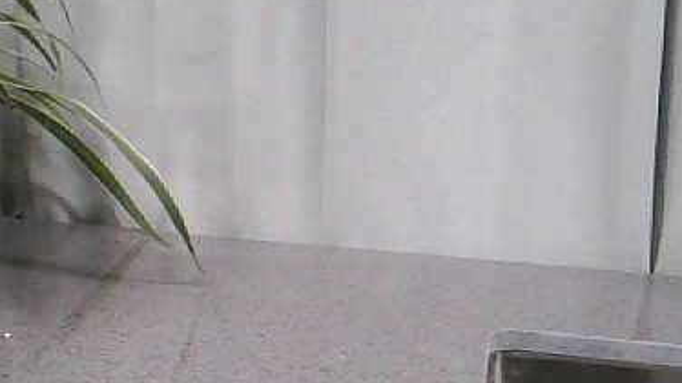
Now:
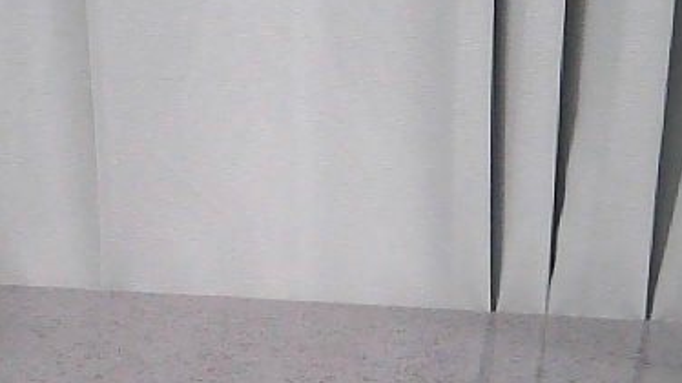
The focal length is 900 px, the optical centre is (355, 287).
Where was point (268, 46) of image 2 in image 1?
[471, 47]
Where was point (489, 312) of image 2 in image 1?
[648, 274]
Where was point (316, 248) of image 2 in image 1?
[500, 216]
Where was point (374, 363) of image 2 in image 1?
[554, 305]
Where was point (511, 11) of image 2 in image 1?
[680, 18]
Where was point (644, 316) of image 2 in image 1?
out of view
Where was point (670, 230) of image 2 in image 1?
out of view
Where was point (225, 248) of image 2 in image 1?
[423, 214]
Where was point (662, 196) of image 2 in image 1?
out of view
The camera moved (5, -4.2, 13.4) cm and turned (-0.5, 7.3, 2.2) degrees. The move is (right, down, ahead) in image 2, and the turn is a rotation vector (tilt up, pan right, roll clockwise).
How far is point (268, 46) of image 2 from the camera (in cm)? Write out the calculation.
Match in image 1: (471, 47)
Lens distortion: small
Without the rotation = (471, 47) rotated by (0.5, -7.3, -2.2) degrees = (346, 38)
Disparity in x = 346 - 268 = 78 px
Pixels from centre = 346 - 355 = -9 px
Depth = (focal length * move right - pixels from centre * move ahead) / disparity = (900 * 5 - (-9) * 13.4) / 78 = (4500 - (-120.6)) / 78 = 4620.6 / 78 = 59.2 cm
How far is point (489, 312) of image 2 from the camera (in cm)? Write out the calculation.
Match in image 1: (648, 274)
Lens distortion: small
Without the rotation = (648, 274) rotated by (0.5, -7.3, -2.2) degrees = (525, 258)
Disparity in y = 258 - 312 = -54 px
Pixels from centre = 258 - 287 = -29 px
Depth = (focal length * move down - pixels from centre * move ahead) / disparity = (900 * (-4.2) - (-29) * 13.4) / (-54) = (-3780 - (-388.6)) / (-54) = -3391.4 / (-54) = 62.8 cm
